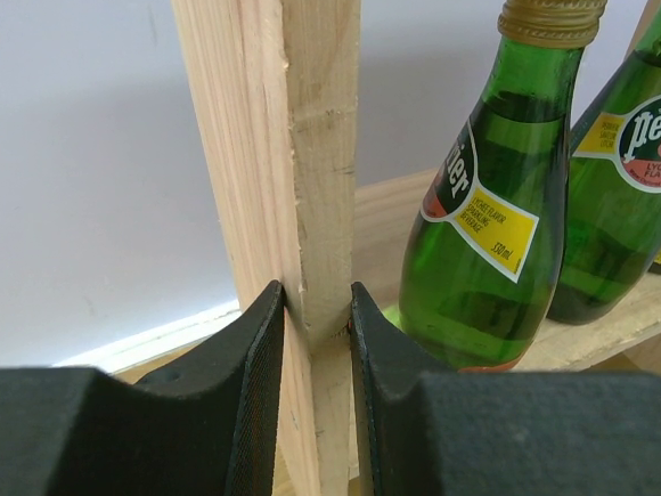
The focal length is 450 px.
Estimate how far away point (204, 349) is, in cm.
9.1
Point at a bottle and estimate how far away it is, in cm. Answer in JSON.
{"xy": [487, 236], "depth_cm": 16.7}
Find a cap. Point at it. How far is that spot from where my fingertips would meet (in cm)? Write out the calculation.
Where the fingertips would meet: pixel (317, 293), depth ≈ 14.9 cm
Cap: pixel (553, 8), depth ≈ 12.5 cm
Forward = object depth − fingertip depth = 12.5 − 14.9 = -2.4 cm
Right of the fingertips ≈ 6.8 cm
Down from the fingertips ≈ -8.3 cm
Straight-line distance = √(forward² + right² + down²) = √((-2.4)² + 6.8² + (-8.3)²) = 11.0 cm
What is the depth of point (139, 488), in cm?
4.5
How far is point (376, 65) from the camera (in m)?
0.445
